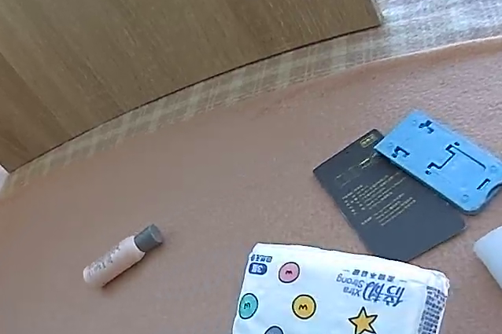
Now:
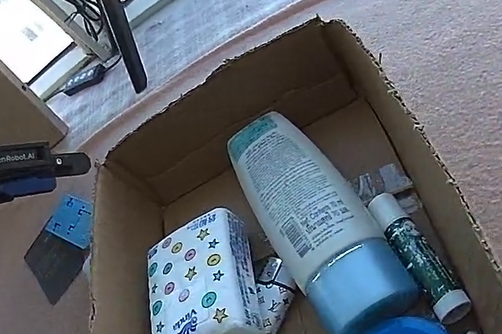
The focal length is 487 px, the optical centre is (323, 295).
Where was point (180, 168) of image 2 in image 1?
out of view
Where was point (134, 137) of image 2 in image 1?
out of view
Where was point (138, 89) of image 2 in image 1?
out of view
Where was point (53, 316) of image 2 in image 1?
hidden
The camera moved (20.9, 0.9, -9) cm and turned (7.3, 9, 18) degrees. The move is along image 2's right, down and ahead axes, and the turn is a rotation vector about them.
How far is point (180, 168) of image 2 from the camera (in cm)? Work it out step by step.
In image 1: out of view, so can't triangulate
Estimated depth ≈ 29.4 cm
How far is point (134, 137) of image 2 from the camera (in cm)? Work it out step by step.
In image 1: out of view, so can't triangulate
Estimated depth ≈ 26.5 cm
